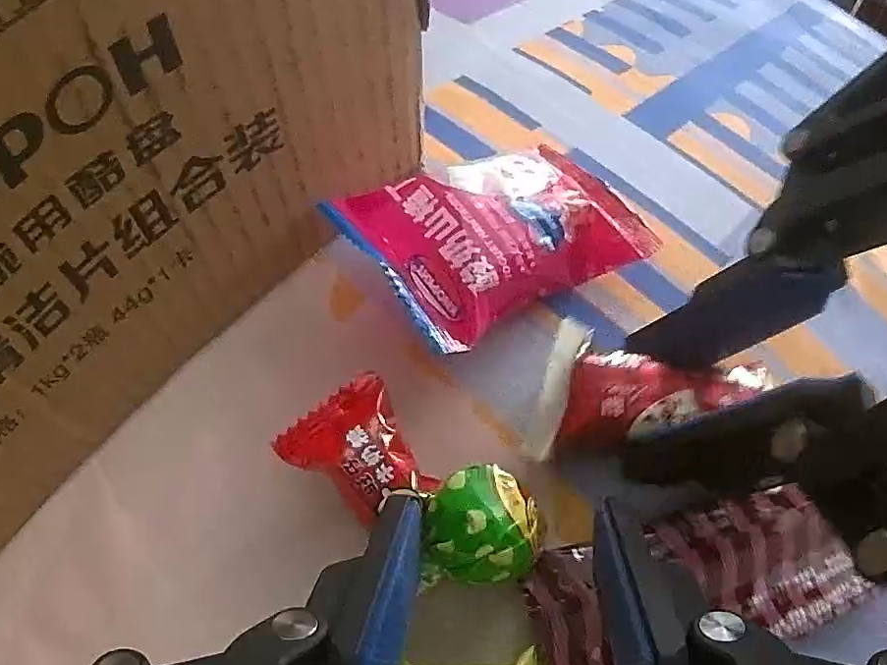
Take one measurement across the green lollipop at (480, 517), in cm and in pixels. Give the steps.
Real span ≈ 2.5 cm
Endpoints: (480, 465), (482, 584)
Apparent span = sqrt((482 - 480)^2 + (584 - 465)^2) = 119 px
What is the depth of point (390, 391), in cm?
15.0
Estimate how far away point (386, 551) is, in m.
0.096
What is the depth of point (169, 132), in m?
0.096
